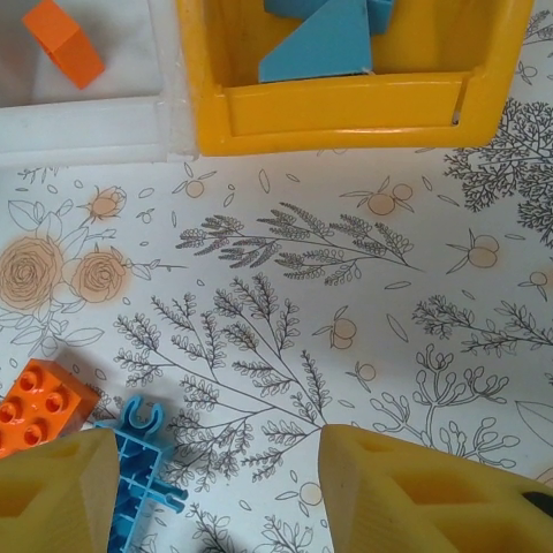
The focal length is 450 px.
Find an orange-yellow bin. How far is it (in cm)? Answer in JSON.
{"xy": [348, 110], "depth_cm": 17.8}
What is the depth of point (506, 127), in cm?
20.4
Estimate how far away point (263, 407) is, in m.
0.196
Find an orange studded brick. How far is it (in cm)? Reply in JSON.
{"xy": [31, 409], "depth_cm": 19.5}
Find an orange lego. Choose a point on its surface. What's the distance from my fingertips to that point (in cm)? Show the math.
Where the fingertips would meet: pixel (218, 447), depth ~ 9.3 cm
Orange lego: pixel (63, 40), depth ~ 22.7 cm
Ahead = object depth - fingertip depth = 22.7 - 9.3 = 13.4 cm
Right of the fingertips ~ -7.7 cm
Down from the fingertips ~ -15.5 cm
Distance = sqrt(ahead**2 + right**2 + down**2) = sqrt(13.4**2 + (-7.7)**2 + (-15.5)**2) = 21.9 cm
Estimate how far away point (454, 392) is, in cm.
18.2
